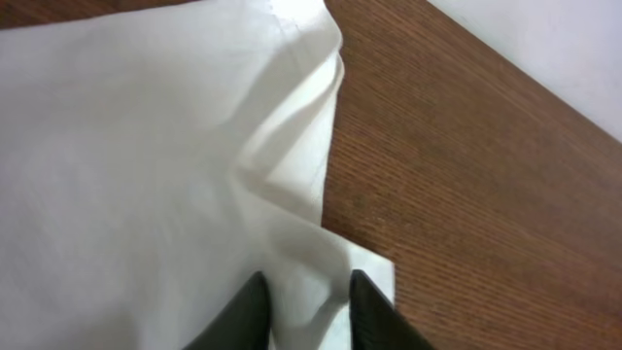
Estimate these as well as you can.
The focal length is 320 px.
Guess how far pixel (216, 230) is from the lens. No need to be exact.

4 inches

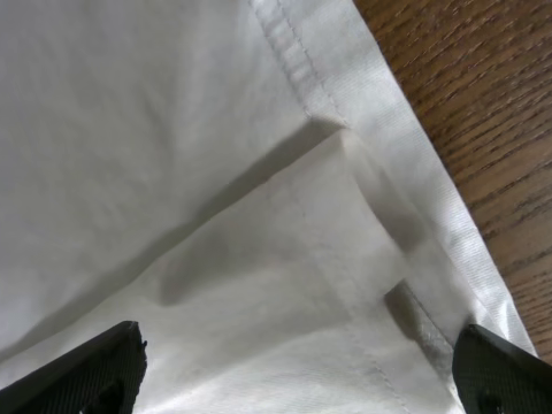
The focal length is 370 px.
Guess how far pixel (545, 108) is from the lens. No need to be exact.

3 inches

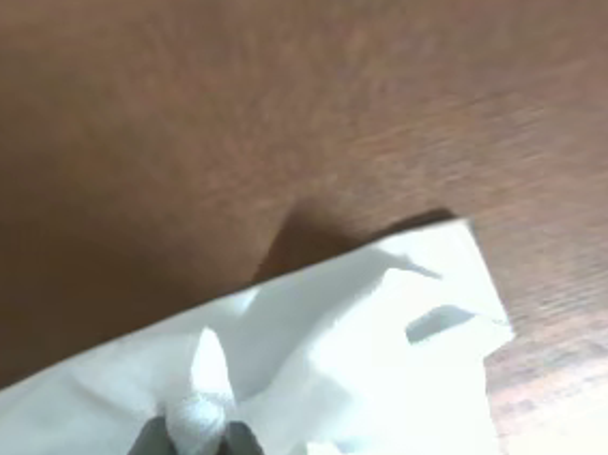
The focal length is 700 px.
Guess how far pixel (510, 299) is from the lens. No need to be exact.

10 inches

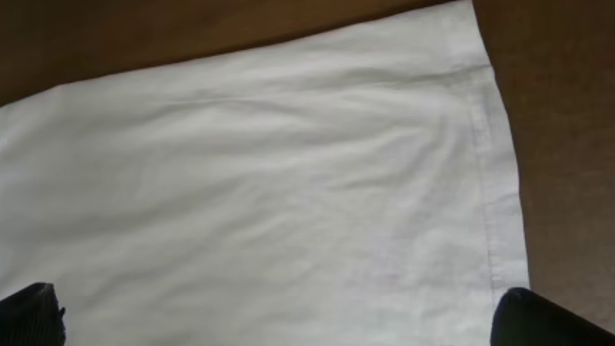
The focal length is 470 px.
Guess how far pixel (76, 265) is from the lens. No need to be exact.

14 inches

